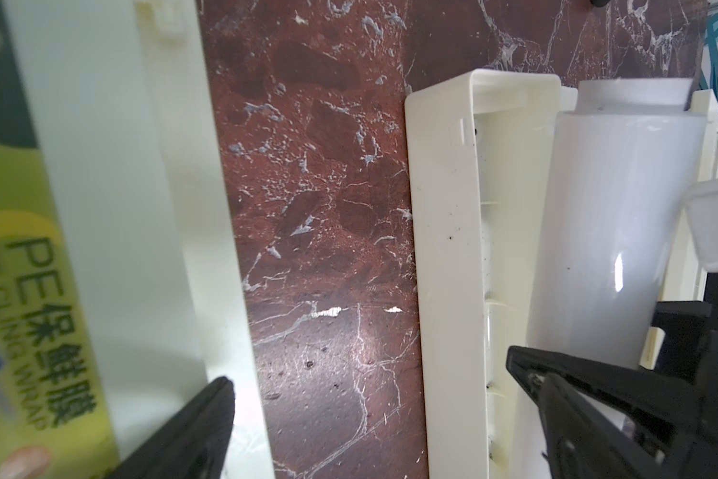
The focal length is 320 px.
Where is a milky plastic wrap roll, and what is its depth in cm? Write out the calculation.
Pixel: (627, 142)
Edge pixels: (581, 357), (640, 79)
Apparent span = √((640 − 581)² + (357 − 79)²) = 284 px
Real span ≈ 12.1 cm
Distance = focal length × real span / apparent span = 320 × 12.1 / 284 = 13.6 cm
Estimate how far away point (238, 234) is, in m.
0.177
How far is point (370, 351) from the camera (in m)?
0.233
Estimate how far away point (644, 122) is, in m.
0.129
